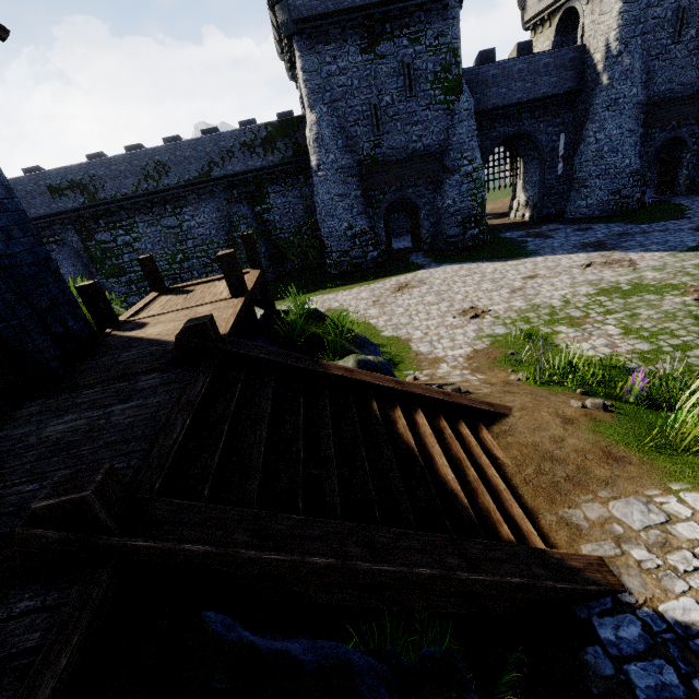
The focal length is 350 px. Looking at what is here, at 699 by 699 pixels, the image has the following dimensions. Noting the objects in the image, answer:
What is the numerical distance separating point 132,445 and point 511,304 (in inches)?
558

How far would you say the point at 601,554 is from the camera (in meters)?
3.70

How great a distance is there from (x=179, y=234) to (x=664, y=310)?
28764 millimetres

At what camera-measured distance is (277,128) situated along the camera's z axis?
24000 mm

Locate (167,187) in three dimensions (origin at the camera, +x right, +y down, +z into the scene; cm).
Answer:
(-1285, -1146, 2470)

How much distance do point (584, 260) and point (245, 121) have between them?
2577 cm

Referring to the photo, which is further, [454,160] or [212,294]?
[454,160]

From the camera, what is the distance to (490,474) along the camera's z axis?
185 inches

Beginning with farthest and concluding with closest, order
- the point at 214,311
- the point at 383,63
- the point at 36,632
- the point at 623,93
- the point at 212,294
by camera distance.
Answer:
the point at 623,93 > the point at 383,63 > the point at 212,294 > the point at 214,311 > the point at 36,632

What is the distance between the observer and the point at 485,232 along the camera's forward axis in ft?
83.5

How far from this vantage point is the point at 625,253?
16.8 meters

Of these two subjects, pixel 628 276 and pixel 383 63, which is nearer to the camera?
pixel 628 276

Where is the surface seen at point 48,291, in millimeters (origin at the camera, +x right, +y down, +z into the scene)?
(-4893, -950, 5684)

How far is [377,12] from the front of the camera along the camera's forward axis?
19672 mm

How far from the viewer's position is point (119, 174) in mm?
24078

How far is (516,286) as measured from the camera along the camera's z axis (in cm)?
1580

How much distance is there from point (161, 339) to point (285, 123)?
76.8 feet

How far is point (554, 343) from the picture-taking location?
11.1m

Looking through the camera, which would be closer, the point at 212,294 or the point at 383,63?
the point at 212,294

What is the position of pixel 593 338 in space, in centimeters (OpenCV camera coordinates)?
(760, -36, 1088)

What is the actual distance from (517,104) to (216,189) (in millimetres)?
22635

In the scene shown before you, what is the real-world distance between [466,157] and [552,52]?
9821 millimetres

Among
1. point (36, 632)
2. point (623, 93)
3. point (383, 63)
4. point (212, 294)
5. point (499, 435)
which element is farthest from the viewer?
point (623, 93)
